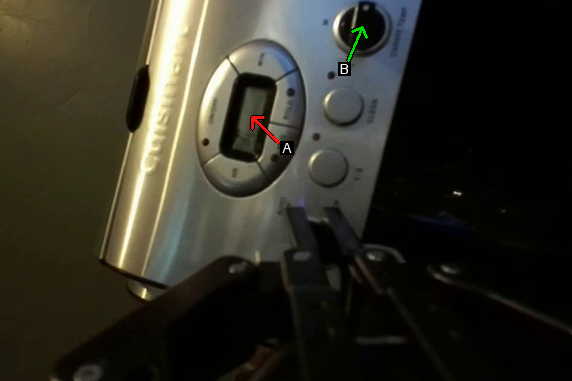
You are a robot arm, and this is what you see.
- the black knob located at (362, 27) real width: 0.02 m
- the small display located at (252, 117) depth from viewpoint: 0.18 m
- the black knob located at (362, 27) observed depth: 0.17 m
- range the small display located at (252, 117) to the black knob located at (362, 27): 0.05 m
